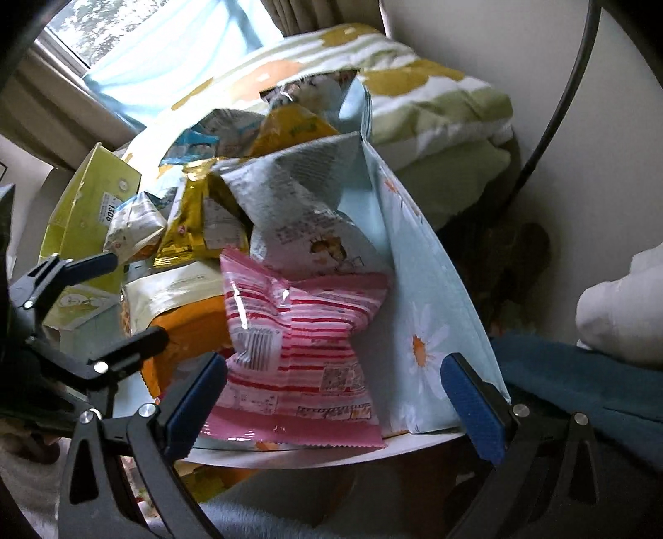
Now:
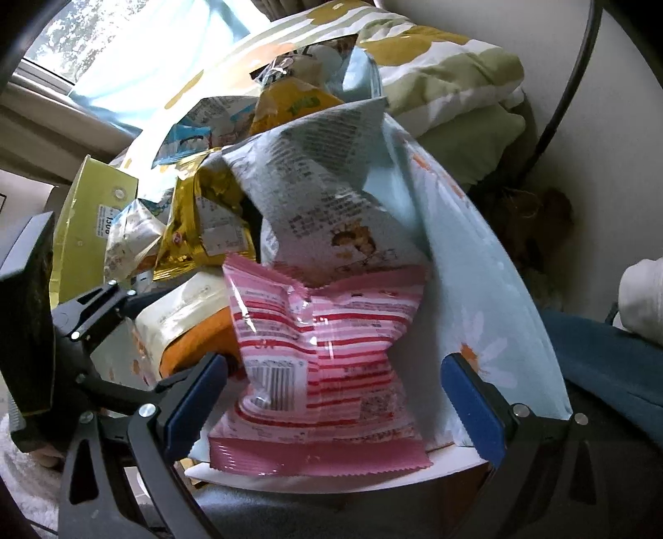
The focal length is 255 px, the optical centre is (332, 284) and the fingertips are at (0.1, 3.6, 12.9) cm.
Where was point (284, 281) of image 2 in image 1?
[270, 274]
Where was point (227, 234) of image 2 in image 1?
[227, 232]
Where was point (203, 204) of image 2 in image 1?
[209, 203]
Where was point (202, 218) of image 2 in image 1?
[206, 215]
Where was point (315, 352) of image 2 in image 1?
[289, 326]
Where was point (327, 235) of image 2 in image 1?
[307, 243]
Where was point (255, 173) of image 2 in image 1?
[251, 191]
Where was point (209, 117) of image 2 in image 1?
[217, 127]
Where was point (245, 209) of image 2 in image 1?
[241, 215]
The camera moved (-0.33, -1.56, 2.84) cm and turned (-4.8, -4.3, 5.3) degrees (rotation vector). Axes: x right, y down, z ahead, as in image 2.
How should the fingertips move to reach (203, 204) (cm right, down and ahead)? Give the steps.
Match in image 1: (209, 203)
Lens distortion: too large to triangulate
Estimated depth: about 15.0 cm
Right of the camera: about -8.7 cm
Down from the camera: about -5.4 cm
Offset = (right, down, depth) - fingertips = (-8.7, -5.4, 15.0) - (0.1, 3.6, 12.9) = (-8.8, -9.0, 2.1) cm
Between the fingers? no
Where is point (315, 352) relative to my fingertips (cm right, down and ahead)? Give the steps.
Match in image 1: (289, 326)
Lens distortion: small
With the camera's turn undone = (289, 326) rotated by (4.8, 4.3, -5.3) degrees = (312, 307)
Parallax in y = 307 - 352 = -45 px
Pixels from centre = 307 - 284 = 23 px
Depth = (focal length * move down - pixels from centre * move ahead) / parallax = (255 * (-1.56) - 23 * 2.84) / (-45) = (-397.8 - 65.32) / (-45) = -463.12 / (-45) = 10.3 cm
Right of the camera = (x - centre x) * depth / focal length = (315 - 332) * 10.3 / 255 = -0.7 cm
Down from the camera = (y - centre y) * depth / focal length = (352 - 284) * 10.3 / 255 = 2.7 cm
Offset = (right, down, depth) - fingertips = (-0.7, 2.7, 10.3) - (0.1, 3.6, 12.9) = (-0.8, -0.9, -2.6) cm
Between the fingers? maybe
